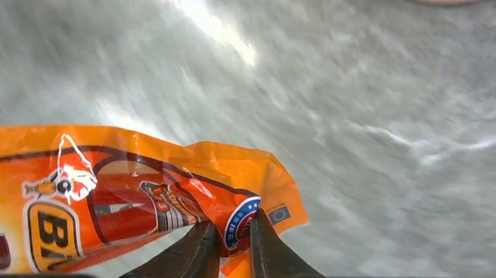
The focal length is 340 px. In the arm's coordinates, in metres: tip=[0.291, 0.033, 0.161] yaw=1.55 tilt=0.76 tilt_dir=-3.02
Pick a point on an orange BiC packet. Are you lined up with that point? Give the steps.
Orange BiC packet: pixel (63, 199)
Going straight down, the gripper lands at: (235, 215)
Gap right in the picture ≈ -0.062 m
Gap up in the picture ≈ 0.011 m
Picture right, in the arm's axes = (cos(yaw), sin(yaw)) = (cos(1.55), sin(1.55)) = (0.021, 1.000)
Picture up, in the arm's axes = (-sin(yaw), cos(yaw)) = (-1.000, 0.021)
Move = gap right * picture right + gap up * picture up = -0.062 * (0.021, 1.000) + 0.011 * (-1.000, 0.021) = (-0.012, -0.062) m
Target = tip + move = (0.291, 0.033) + (-0.012, -0.062) = (0.279, -0.029) m
Length of the move = sqrt((-0.012)^2 + (-0.062)^2) = 0.063 m
Lined up (within 0.02 m)? 0.063 >= 0.02, so no
